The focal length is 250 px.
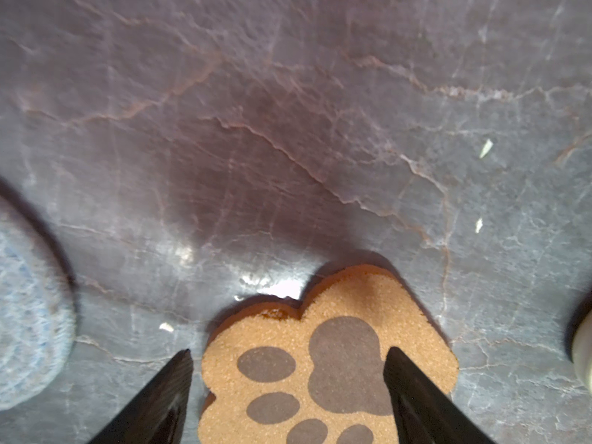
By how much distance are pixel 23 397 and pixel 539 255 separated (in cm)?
23.1

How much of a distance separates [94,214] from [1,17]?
56mm

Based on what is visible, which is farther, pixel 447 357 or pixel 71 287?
pixel 447 357

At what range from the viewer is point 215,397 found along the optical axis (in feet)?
0.376

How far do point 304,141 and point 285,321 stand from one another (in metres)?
0.068

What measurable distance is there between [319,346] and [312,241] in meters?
0.045

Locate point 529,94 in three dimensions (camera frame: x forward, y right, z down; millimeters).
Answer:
(90, 82, -42)

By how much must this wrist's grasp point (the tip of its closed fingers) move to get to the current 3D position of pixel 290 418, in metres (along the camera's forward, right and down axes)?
(0.029, 0.001, 0.040)

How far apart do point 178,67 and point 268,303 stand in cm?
8.7

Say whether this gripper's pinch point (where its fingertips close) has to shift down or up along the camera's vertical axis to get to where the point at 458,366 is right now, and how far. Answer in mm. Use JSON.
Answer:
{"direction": "down", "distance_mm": 19}

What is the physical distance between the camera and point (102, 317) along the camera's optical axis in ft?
0.332

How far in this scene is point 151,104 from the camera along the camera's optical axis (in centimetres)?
7.8

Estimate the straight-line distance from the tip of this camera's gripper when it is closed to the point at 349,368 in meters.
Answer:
0.038

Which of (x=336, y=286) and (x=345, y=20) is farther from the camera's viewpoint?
(x=336, y=286)

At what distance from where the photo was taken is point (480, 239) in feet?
0.353

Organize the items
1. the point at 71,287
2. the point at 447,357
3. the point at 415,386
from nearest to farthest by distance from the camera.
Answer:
the point at 415,386
the point at 71,287
the point at 447,357

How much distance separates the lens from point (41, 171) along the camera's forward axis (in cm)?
8.1

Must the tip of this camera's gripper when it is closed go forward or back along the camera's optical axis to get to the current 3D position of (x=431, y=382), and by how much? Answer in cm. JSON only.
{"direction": "back", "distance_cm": 1.8}

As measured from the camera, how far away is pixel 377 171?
9.3cm

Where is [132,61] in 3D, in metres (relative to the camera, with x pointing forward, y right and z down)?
(0.074, -0.050, -0.046)

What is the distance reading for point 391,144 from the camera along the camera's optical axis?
0.298 feet

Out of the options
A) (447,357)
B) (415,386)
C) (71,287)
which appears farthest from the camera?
(447,357)

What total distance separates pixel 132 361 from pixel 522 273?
179 mm

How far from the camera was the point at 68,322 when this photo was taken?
0.095m

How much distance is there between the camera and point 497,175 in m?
0.099

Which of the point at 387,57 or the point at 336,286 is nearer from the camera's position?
the point at 387,57

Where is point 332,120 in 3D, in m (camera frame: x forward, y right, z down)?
(0.086, 0.012, -0.033)
